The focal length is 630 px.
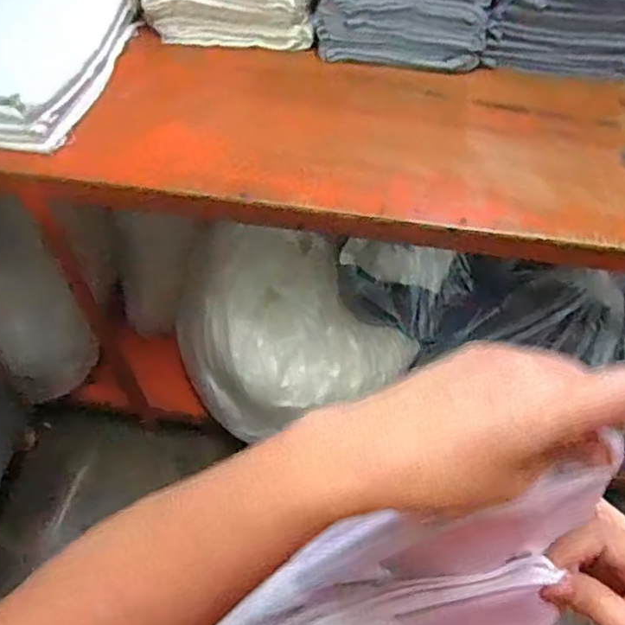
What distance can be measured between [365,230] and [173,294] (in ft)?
2.147

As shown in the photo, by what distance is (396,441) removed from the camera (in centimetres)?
25.7

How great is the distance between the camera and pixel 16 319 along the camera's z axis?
1415 mm

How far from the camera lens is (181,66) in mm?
1092

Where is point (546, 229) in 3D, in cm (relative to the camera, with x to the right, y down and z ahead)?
(31.4, -10.4, 84.6)

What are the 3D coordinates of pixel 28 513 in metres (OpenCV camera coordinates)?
(-0.661, 0.481, 1.452)

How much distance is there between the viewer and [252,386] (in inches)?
46.41

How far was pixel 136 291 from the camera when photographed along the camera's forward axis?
4.802 ft

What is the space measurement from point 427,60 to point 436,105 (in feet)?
0.300

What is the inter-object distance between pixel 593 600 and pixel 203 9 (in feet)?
3.406

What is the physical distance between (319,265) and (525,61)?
475 millimetres

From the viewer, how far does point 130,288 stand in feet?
4.798

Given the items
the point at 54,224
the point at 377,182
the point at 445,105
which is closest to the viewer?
the point at 377,182

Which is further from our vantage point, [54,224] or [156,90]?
[54,224]

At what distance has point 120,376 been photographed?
4.692 ft

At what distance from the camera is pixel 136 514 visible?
0.979 ft

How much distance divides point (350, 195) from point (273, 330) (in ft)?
1.249

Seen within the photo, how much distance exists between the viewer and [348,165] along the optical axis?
0.918m

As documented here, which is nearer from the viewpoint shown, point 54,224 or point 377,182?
point 377,182

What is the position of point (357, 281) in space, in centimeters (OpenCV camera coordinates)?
(8.8, -4.9, 119.9)

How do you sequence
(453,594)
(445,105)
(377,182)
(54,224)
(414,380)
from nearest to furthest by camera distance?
(414,380) → (453,594) → (377,182) → (445,105) → (54,224)

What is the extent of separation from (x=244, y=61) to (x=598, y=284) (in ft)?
2.309
